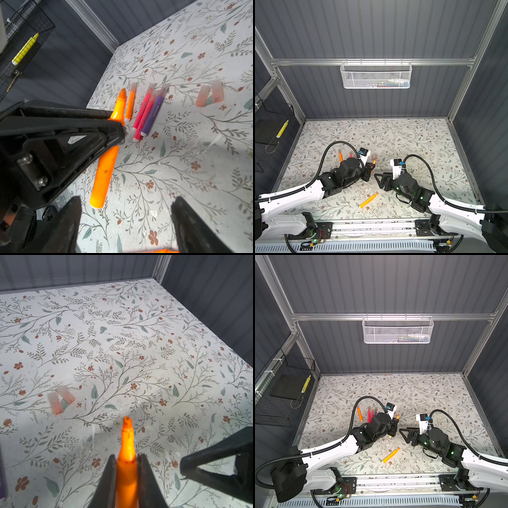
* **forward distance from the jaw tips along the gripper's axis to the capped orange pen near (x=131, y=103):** 0.33 m.
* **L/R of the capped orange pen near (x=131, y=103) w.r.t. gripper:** Right.
